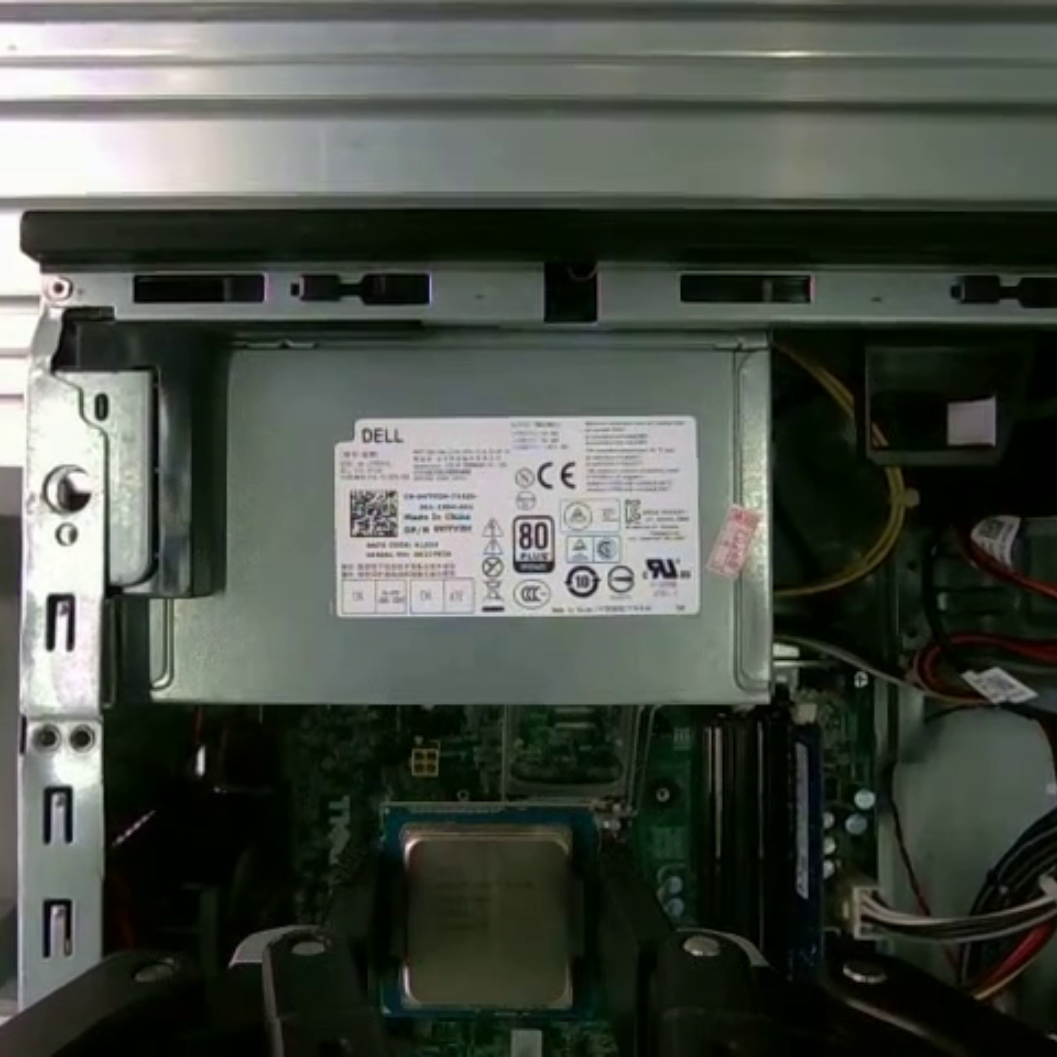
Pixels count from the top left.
the power supply - width:
77 mm.
real length of the power supply:
114 mm.
